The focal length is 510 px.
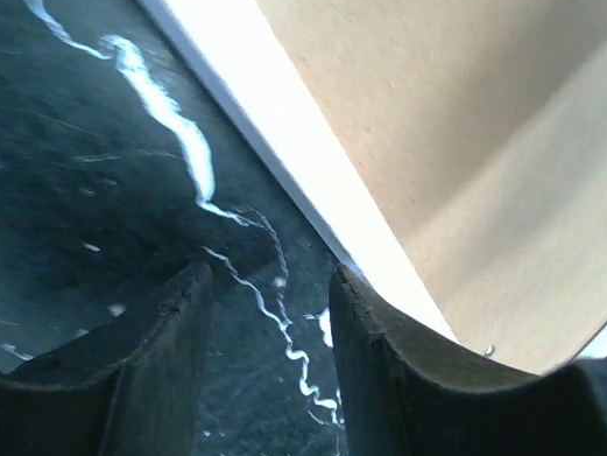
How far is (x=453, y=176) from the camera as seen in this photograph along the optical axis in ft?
0.574

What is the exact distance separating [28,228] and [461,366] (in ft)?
0.324

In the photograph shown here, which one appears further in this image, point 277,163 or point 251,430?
point 251,430

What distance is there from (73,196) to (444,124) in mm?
111

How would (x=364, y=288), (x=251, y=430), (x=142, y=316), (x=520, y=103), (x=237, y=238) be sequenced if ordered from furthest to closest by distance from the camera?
(x=251, y=430)
(x=520, y=103)
(x=237, y=238)
(x=364, y=288)
(x=142, y=316)

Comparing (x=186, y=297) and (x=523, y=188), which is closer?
(x=186, y=297)

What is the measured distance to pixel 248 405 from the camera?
18.9 centimetres

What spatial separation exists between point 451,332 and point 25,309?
0.167 metres

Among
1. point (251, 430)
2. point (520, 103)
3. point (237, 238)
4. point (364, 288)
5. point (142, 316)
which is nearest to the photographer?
point (142, 316)

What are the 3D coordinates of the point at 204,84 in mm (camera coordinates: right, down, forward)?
(-23, -33, 114)

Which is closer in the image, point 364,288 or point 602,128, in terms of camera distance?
point 364,288

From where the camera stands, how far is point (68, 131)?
0.110 m

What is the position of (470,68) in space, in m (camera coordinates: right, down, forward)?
(0.051, -0.049, 0.156)

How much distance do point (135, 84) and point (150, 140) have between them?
0.014 meters

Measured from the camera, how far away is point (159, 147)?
0.407ft

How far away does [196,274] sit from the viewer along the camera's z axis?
0.426 ft

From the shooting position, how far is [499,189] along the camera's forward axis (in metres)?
0.193

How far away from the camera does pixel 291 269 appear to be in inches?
6.65

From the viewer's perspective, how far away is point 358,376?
9.7 centimetres

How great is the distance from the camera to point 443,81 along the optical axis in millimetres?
152

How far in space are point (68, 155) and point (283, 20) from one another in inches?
2.32

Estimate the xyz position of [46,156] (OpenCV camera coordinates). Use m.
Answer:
(-0.058, -0.016, 0.110)

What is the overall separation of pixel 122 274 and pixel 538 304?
20.6cm
